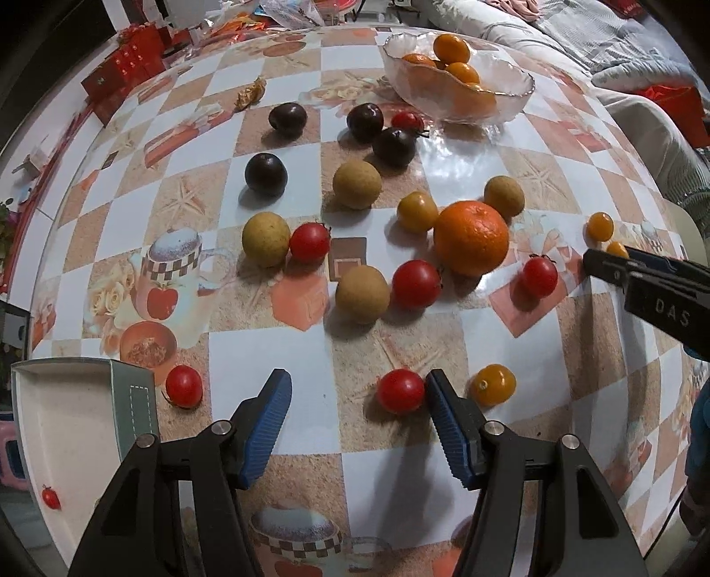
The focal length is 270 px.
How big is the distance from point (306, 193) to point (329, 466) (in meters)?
0.149

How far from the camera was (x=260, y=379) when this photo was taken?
0.124 m

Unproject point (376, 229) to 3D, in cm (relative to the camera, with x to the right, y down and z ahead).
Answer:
(1.0, -4.0, 14.6)

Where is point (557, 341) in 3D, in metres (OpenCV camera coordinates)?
(0.115, 0.023, 0.127)

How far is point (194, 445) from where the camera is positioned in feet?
0.208

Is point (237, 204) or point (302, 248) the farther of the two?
point (237, 204)

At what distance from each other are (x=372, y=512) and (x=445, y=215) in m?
0.147

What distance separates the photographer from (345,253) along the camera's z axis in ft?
0.466

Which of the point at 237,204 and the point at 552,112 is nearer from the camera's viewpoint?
the point at 237,204

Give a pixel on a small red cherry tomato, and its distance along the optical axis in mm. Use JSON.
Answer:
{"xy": [400, 392], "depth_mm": 106}

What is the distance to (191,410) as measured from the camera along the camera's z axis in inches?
4.65

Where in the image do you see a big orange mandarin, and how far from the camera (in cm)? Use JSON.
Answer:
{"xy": [471, 238], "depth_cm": 11.1}

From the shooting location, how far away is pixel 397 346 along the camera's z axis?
0.128 metres

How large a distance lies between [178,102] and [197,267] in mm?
242

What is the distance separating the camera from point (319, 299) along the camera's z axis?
0.443 feet

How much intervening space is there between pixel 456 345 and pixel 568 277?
0.095 metres

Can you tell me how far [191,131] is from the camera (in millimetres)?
178

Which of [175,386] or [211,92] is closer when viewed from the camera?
[175,386]

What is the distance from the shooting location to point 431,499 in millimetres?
106
